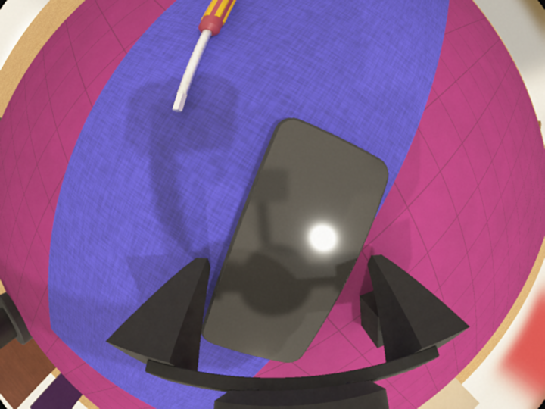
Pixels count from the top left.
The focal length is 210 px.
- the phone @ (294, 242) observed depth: 107 millimetres
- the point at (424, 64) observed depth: 109 millimetres
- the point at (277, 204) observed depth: 104 millimetres
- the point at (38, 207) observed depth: 102 millimetres
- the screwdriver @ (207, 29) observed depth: 90 millimetres
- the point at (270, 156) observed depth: 102 millimetres
